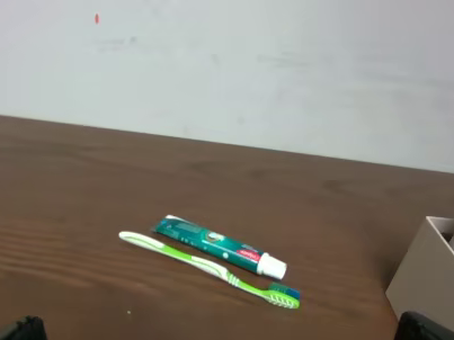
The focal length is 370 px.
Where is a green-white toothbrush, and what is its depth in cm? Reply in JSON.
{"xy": [281, 296], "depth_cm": 32.3}
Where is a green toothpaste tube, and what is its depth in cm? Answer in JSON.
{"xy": [228, 249], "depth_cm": 35.6}
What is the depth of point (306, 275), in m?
0.36
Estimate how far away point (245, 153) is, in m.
0.59
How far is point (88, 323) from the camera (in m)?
0.28
